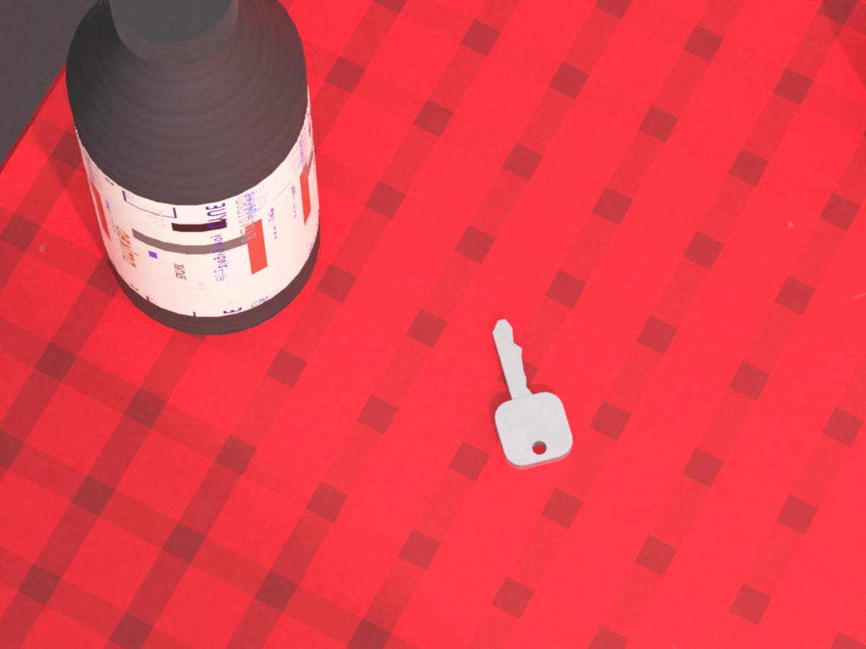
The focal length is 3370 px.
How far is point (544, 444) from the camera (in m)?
0.916
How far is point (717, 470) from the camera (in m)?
0.916
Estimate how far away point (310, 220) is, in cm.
90.6
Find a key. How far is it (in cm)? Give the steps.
Location: (527, 412)
Endpoints: (501, 320), (543, 463)
Span in pixels = sqrt((543 - 501)^2 + (463 - 320)^2) = 149 px
Physical span ≈ 4.3 cm
Depth = focal length * physical span / span in pixels = 3370 * 4.3 / 149 = 97.3 cm
